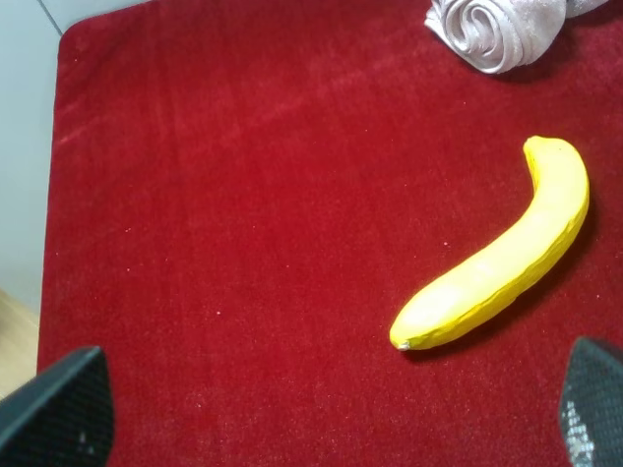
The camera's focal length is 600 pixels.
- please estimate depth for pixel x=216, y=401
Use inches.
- 14.6 in.
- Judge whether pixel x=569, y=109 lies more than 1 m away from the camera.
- Nope.
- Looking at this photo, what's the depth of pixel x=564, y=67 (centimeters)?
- 49.1 cm.
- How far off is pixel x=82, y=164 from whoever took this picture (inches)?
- 20.0 in.
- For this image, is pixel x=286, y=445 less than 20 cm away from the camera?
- Nope.
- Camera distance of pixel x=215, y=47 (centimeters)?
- 57.5 cm.
